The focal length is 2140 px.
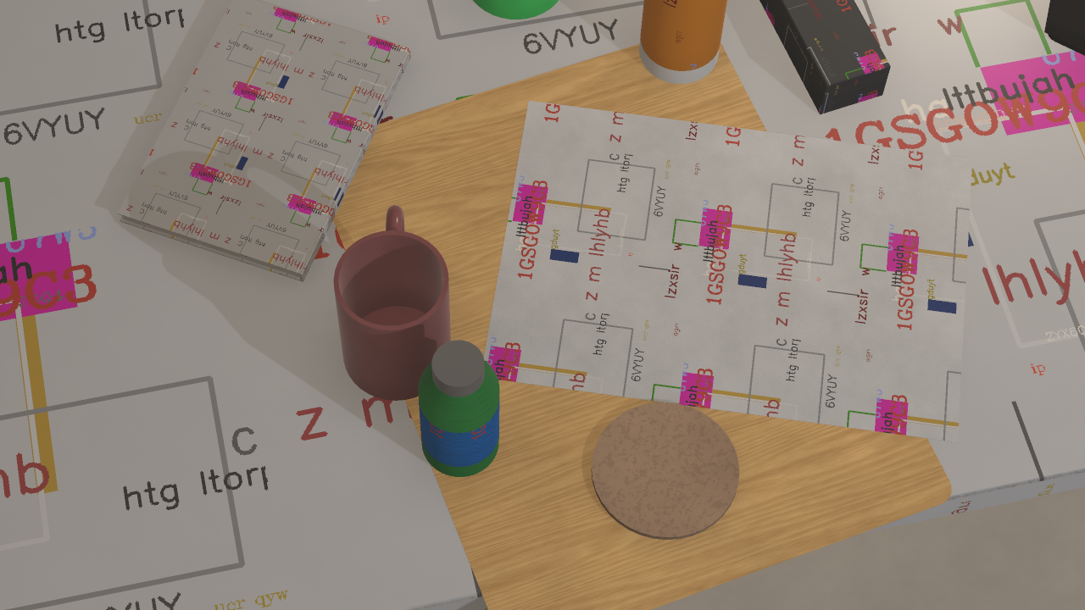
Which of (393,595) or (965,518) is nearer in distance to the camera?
(393,595)

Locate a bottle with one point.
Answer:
[459,410]

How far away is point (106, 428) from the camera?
1308mm

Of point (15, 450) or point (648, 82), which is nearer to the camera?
point (15, 450)

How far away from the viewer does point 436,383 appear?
1220 millimetres

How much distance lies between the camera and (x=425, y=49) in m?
1.449

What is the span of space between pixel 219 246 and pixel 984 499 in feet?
1.653

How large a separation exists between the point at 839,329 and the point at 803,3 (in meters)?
0.232

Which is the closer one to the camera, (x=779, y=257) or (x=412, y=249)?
(x=412, y=249)

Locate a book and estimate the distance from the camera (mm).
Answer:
[266,137], 1400 mm

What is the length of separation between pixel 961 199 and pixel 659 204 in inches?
7.80

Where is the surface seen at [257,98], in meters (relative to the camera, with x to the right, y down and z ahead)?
(-0.189, -0.137, 1.415)

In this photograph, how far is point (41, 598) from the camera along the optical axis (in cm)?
125.4

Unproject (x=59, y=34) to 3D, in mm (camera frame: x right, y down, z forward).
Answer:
(-327, -184, 1449)

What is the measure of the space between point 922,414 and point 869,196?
0.526ft

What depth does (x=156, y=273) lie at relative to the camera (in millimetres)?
1361

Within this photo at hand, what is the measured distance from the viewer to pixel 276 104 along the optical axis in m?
1.413

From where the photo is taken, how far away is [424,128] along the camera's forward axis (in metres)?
1.418

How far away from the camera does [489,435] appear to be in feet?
4.146
